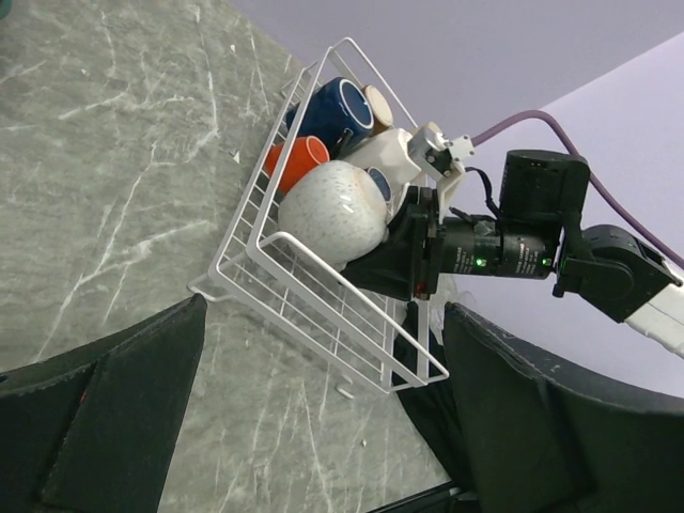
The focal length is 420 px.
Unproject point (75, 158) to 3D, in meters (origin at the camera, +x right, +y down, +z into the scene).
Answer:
(-0.228, -0.086, 0.356)

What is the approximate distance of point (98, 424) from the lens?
0.085 metres

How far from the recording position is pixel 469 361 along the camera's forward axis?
0.382ft

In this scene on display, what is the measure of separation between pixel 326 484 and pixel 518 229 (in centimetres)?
32.7

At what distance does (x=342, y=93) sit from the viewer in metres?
0.507

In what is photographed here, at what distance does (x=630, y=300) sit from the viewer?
348 mm

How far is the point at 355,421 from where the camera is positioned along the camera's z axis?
514mm

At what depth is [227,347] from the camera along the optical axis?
408 millimetres

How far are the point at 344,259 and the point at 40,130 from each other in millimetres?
278

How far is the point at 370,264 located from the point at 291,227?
0.089 meters

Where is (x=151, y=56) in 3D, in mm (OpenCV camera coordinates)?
(-213, -229, 467)

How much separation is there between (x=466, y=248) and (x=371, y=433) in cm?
28.3

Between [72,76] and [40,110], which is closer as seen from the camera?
[40,110]

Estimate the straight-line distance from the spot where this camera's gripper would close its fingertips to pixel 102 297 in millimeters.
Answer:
261

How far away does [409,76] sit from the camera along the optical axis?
0.811 meters

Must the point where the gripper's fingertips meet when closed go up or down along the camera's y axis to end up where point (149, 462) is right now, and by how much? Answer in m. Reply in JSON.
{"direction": "down", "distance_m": 0.035}

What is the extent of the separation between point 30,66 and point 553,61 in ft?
2.824

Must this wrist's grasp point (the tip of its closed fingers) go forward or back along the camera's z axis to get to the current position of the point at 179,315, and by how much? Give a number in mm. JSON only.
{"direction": "back", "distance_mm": 24}

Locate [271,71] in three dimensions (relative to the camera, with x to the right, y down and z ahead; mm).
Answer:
(-108, -296, 656)

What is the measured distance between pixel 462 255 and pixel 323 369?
0.730ft

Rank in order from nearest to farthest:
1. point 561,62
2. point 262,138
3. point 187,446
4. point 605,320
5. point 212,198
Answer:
1. point 187,446
2. point 212,198
3. point 262,138
4. point 605,320
5. point 561,62

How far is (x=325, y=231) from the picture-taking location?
1.212 feet

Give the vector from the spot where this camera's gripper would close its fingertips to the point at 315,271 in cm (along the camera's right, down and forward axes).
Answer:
(-2.7, -0.1, 40.9)

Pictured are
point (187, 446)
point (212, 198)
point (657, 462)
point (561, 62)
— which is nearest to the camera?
point (657, 462)

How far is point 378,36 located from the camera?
724 mm

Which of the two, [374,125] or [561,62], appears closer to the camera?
[374,125]

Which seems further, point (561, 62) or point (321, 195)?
point (561, 62)
